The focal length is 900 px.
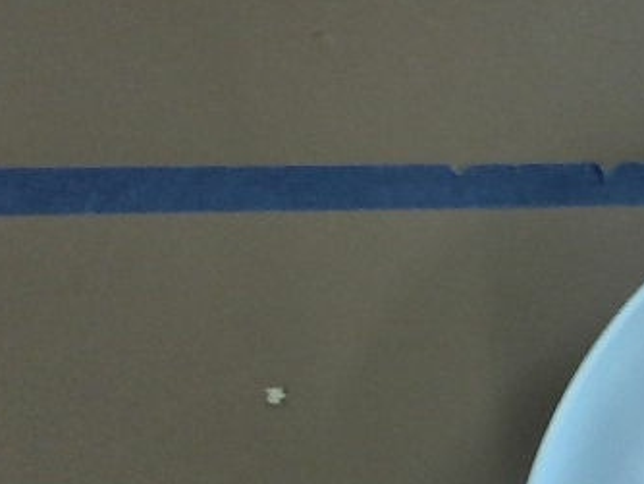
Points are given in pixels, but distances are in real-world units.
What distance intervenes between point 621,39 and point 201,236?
3.97 inches

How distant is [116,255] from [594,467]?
10.3cm

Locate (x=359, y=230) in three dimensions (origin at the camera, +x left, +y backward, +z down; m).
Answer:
(-0.008, -0.188, -0.002)

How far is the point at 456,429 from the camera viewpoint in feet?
0.602

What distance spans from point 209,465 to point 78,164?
0.066m

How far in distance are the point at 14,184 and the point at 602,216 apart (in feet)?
0.399

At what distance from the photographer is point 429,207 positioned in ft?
0.619

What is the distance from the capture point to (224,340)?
0.610 feet

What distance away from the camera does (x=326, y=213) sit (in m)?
0.189

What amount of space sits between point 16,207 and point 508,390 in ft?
0.349

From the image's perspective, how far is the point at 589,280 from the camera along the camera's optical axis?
186 mm

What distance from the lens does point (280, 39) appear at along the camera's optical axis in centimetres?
19.3

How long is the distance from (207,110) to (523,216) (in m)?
0.070

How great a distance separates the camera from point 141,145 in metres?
0.190

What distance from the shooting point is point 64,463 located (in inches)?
7.23

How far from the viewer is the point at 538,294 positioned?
0.611 ft

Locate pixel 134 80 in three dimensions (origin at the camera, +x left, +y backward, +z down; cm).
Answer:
(3.9, -19.2, -3.4)

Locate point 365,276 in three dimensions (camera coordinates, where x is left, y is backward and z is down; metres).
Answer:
(-0.009, -0.187, 0.007)
